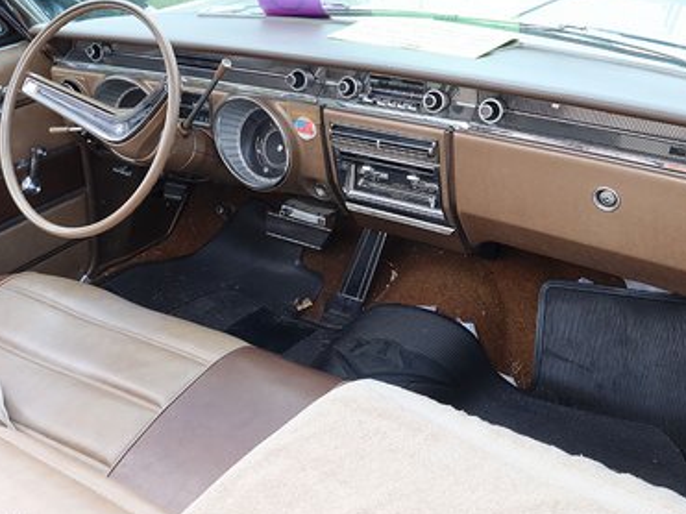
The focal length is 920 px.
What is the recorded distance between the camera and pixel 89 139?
285 cm

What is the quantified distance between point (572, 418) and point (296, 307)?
0.96 meters

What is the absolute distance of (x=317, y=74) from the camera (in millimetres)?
2387

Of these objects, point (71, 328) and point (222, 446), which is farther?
point (71, 328)

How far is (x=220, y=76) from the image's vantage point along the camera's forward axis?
2.44 meters

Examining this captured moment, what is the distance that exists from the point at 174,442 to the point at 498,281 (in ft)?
4.46

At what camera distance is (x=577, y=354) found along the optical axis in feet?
8.49

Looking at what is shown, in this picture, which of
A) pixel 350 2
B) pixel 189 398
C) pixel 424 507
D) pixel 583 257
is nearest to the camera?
pixel 424 507

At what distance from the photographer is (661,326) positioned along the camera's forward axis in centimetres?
253

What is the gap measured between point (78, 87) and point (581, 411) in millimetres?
1775

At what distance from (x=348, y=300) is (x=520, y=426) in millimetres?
728

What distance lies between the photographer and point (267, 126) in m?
2.67

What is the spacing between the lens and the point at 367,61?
7.38ft

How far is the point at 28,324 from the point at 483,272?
136 centimetres

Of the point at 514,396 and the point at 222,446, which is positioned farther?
the point at 514,396

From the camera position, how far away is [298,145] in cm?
251

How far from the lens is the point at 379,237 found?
292 cm

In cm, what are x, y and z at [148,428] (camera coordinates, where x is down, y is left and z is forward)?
(33, 37, 174)

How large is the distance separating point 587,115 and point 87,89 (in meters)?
1.56

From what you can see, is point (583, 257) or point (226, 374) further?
point (583, 257)

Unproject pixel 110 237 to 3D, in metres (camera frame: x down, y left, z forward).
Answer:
(-0.07, 0.80, 3.13)

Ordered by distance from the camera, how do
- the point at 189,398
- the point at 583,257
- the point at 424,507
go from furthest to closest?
the point at 583,257, the point at 189,398, the point at 424,507

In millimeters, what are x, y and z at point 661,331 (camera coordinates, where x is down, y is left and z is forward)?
(202, -860, 2528)
